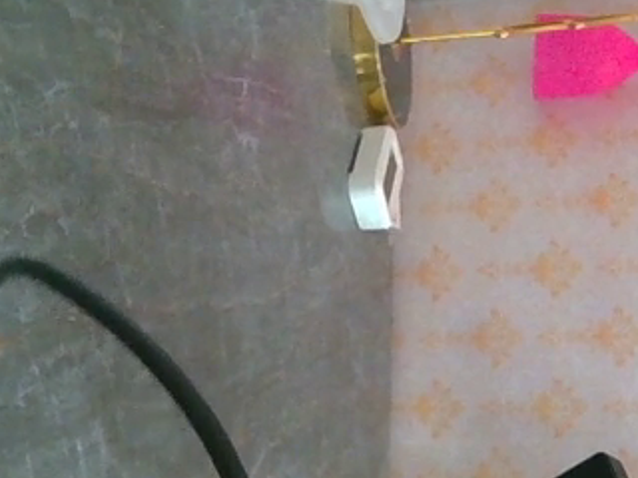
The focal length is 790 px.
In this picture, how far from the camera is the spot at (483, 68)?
0.871m
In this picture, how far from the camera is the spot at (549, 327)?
0.769m
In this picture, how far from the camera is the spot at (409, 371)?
0.802m
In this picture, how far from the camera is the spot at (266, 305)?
0.462m
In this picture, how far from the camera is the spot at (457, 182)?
0.845m
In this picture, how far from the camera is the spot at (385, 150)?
0.664m
